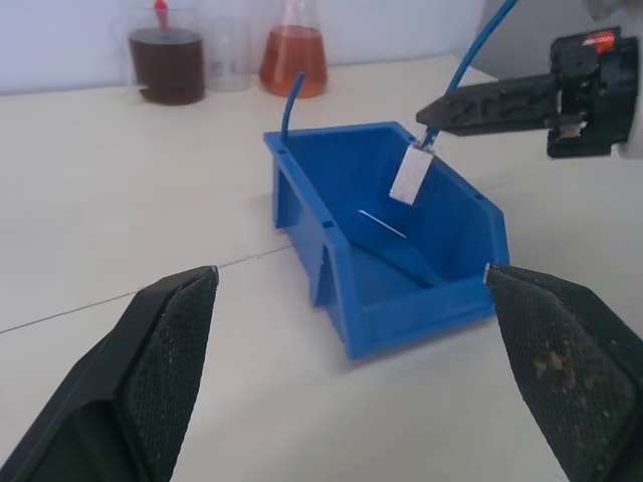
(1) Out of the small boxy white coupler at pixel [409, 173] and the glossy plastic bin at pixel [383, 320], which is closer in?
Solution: glossy plastic bin
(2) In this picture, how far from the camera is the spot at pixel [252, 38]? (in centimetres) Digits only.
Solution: 58.9
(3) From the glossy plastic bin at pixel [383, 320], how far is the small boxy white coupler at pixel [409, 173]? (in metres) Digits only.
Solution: 0.113
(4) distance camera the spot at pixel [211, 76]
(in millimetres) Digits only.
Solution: 557
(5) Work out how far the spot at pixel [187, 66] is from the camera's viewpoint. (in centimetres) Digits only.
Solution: 50.1
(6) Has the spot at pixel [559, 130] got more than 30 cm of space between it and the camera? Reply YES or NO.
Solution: NO
